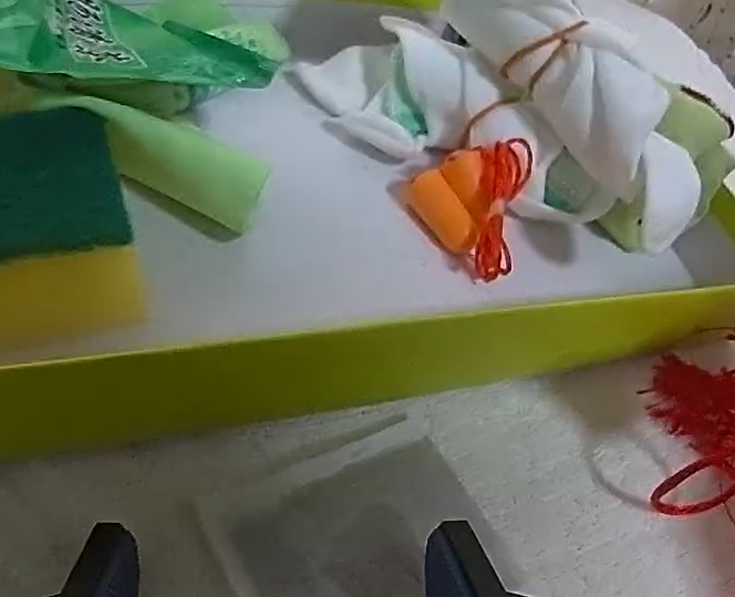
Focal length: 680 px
which farther the surface at column 304, row 209 vs the surface at column 82, row 538 = the surface at column 304, row 209
lens-to-surface at column 307, row 147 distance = 203 millimetres
front-most of the surface at column 166, row 28, the surface at column 528, row 557 = the surface at column 528, row 557
the surface at column 110, row 586 depth (from camera) = 91 millimetres
depth to the surface at column 503, row 158 = 187 millimetres
est. distance the surface at column 528, row 557 to the surface at column 110, row 586 = 94 millimetres
